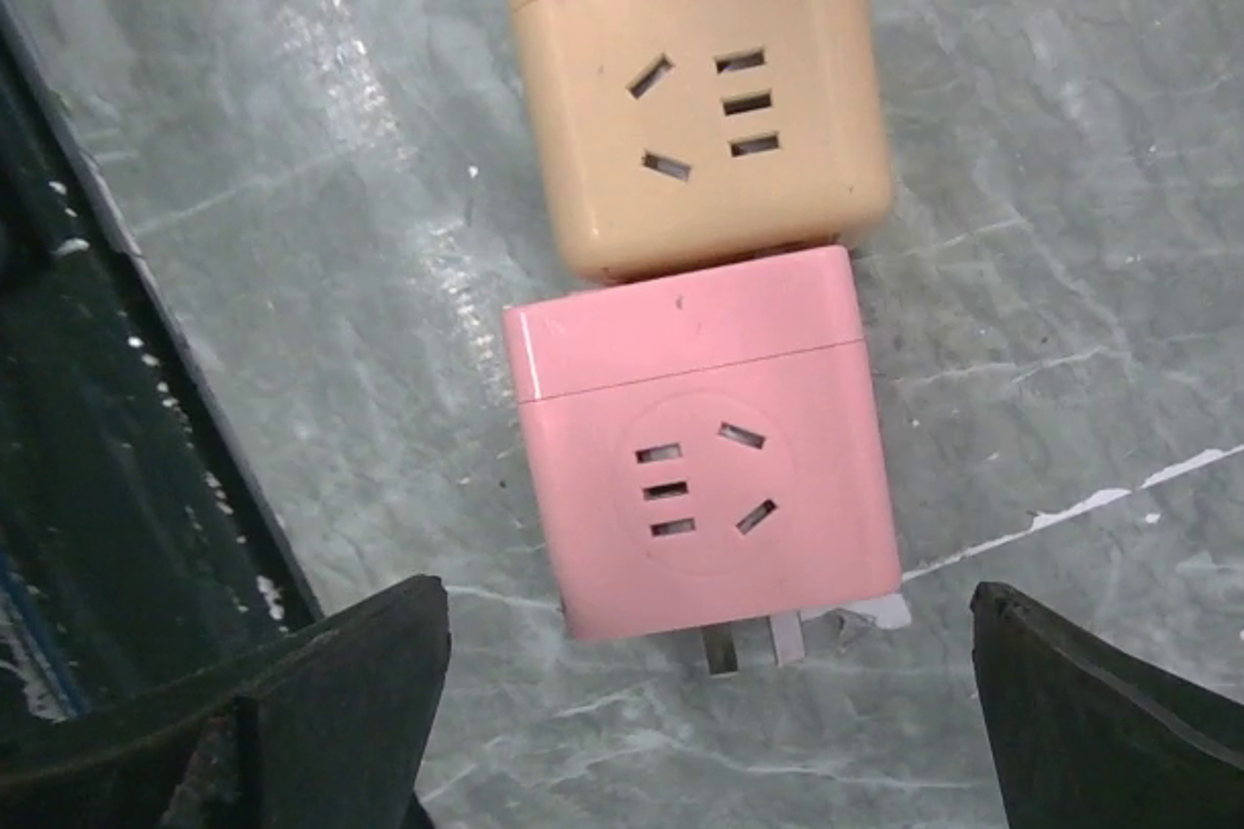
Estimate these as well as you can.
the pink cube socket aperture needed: 5.8 centimetres.
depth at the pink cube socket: 14.4 centimetres.
